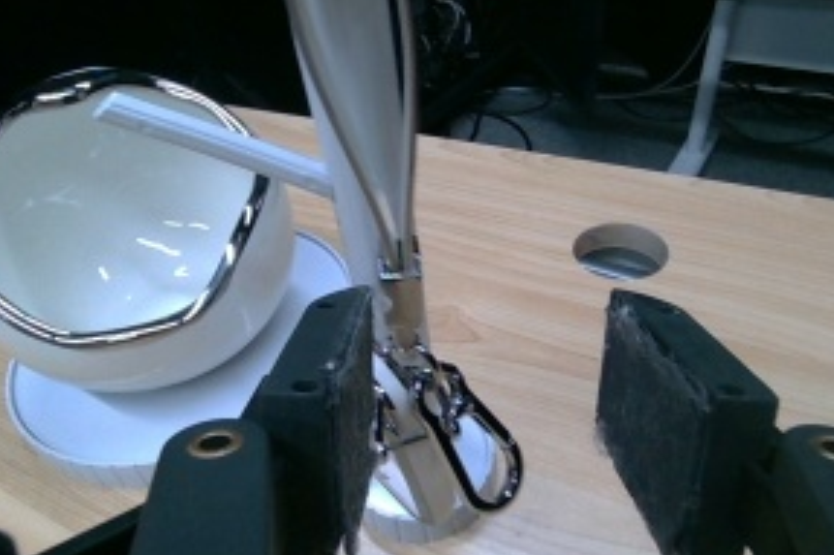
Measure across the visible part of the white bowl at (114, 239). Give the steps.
Real size: about 13.1 cm
Opposite edges: (2, 116), (237, 350)
Apparent size = sqrt((237 - 2)^2 + (350 - 116)^2) = 332 px
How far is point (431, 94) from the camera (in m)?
1.71
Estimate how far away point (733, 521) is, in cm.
7.8
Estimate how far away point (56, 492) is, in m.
0.26
